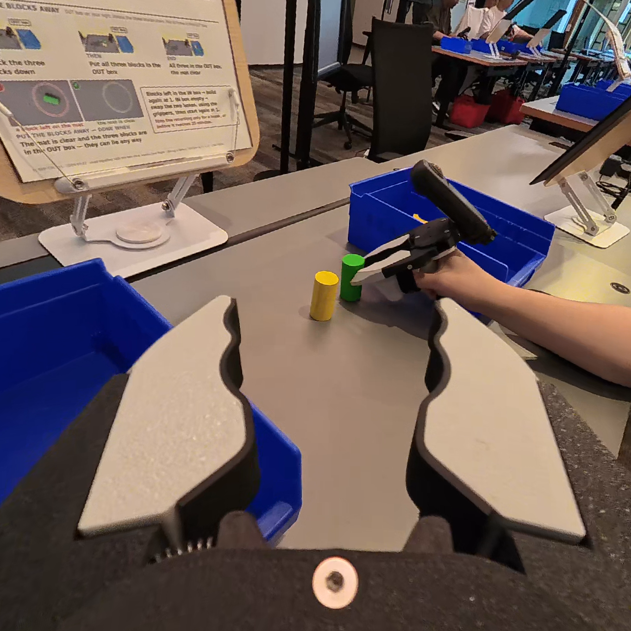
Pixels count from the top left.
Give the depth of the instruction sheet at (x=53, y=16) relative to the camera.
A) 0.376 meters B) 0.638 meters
A
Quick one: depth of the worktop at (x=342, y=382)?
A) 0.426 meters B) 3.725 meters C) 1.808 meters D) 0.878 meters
A
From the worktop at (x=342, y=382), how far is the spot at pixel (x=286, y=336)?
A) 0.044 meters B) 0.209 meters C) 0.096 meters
C
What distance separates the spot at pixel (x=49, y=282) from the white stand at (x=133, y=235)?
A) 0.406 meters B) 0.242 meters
B
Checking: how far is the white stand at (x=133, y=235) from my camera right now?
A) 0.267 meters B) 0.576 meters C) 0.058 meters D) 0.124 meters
B
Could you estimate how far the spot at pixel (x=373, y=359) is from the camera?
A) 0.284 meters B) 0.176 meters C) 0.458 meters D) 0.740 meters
C
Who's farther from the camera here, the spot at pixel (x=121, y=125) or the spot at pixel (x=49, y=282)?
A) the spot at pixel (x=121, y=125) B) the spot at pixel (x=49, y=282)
A
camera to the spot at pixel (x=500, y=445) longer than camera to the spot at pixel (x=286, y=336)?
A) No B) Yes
A
